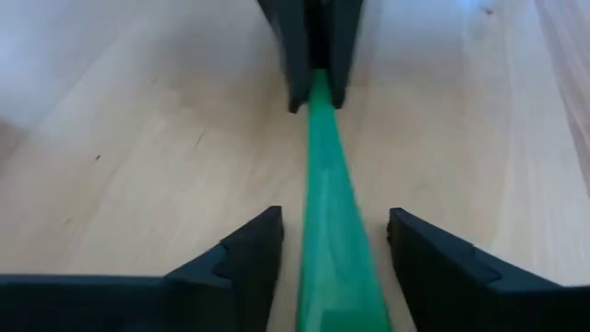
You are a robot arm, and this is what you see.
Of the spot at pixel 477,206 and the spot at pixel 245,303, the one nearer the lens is the spot at pixel 245,303.
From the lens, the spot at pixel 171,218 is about 10.9 centimetres away.
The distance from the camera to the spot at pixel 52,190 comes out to 11.5 centimetres.
